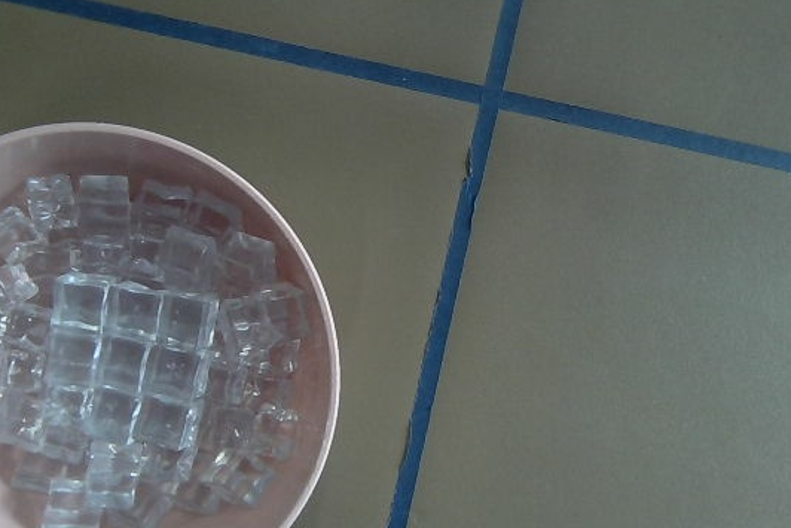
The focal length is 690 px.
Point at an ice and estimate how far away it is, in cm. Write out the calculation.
Position in the image: (72, 519)
Edge pixels: (46, 507), (102, 515)
Size in the image = √((102 − 46)² + (515 − 507)²) = 57 px
True size ≈ 2.5 cm
Distance = focal length × true size ÷ size in the image = 690 × 2.5 ÷ 57 = 30.3 cm
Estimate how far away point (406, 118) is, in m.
0.368
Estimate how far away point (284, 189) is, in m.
0.368
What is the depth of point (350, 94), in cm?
36.7
